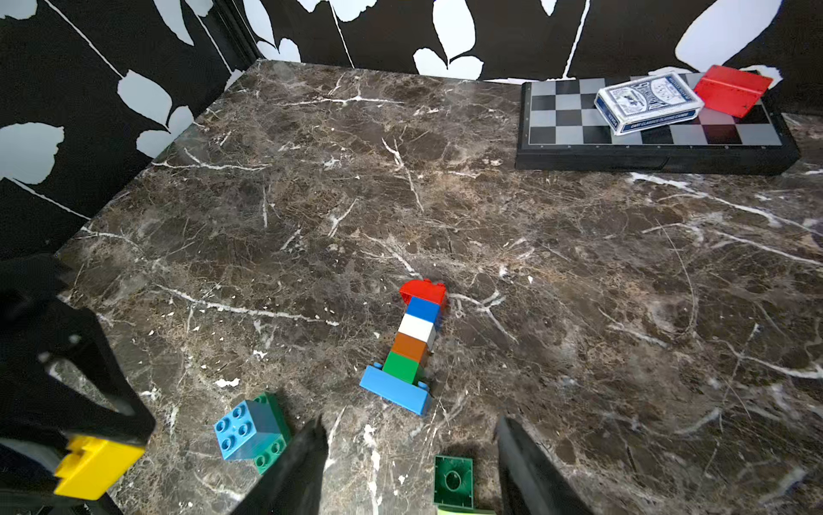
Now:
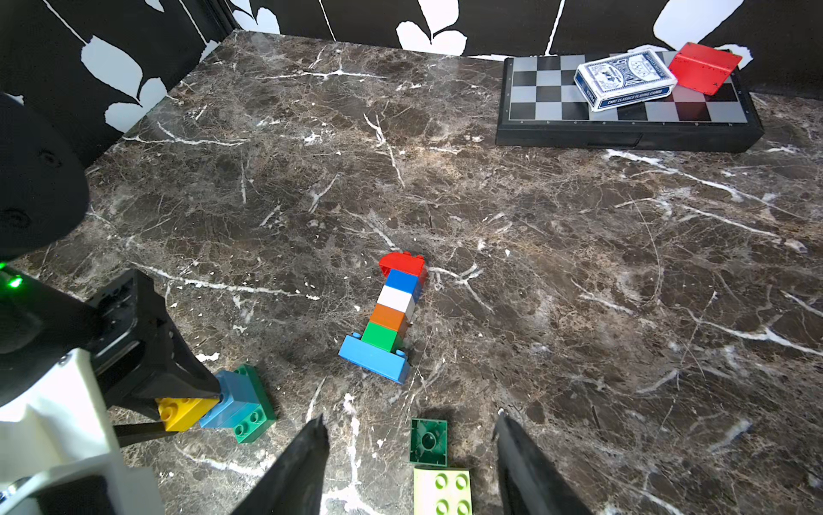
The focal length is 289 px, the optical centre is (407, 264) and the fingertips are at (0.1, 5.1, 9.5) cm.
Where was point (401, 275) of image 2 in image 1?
[422, 303]
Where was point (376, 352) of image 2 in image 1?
[397, 383]
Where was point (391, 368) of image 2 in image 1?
[413, 401]
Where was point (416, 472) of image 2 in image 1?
[439, 513]
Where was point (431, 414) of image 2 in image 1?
[455, 450]
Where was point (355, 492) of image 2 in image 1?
out of view
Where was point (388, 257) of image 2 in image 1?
[408, 284]
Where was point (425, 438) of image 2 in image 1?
[449, 477]
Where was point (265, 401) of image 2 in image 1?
[286, 431]
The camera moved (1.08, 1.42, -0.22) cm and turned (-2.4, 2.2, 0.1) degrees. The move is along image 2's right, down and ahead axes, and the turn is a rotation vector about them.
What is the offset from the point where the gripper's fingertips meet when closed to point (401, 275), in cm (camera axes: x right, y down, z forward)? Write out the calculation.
In image 1: (422, 303)
Lens distortion: small, but non-square pixels can throw off triangulation
Depth by eye ≈ 30.5 cm
Right of the camera = (x − centre x) × depth / focal length = (401 − 407) × 30.5 / 289 = -0.6 cm
Down from the camera = (y − centre y) × depth / focal length = (275 − 264) × 30.5 / 289 = 1.2 cm
Offset = (right, down, depth) − fingertips = (-0.6, 1.2, 30.5) − (0.1, 5.1, 9.5) = (-0.7, -3.9, 21.0) cm
Is that point where the fingertips would close? no
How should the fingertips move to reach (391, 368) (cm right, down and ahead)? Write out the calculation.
In image 1: (413, 401)
Lens distortion: small, but non-square pixels can throw off triangulation
Depth by eye ≈ 26.6 cm
Right of the camera ≈ -1.5 cm
Down from the camera ≈ 8.9 cm
Offset = (right, down, depth) − fingertips = (-1.5, 8.9, 26.6) − (0.1, 5.1, 9.5) = (-1.6, 3.8, 17.1) cm
Is that point where the fingertips would close? no
